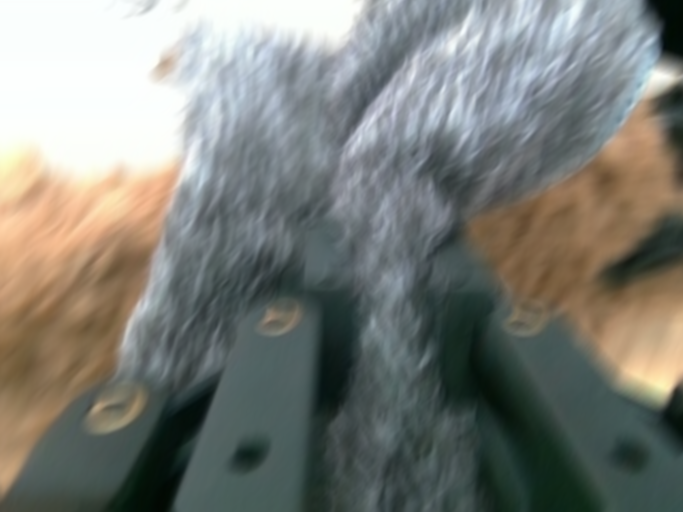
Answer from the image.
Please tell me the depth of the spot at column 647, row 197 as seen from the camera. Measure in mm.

174 mm

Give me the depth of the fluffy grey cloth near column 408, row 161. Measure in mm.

93 mm

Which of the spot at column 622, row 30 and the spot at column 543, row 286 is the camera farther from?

The spot at column 543, row 286

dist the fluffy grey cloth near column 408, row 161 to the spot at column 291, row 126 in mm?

37 mm

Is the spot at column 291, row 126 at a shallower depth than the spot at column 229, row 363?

No

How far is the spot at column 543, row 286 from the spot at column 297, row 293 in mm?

124 mm

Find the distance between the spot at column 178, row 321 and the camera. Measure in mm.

100 mm

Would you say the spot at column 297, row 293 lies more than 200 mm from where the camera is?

No

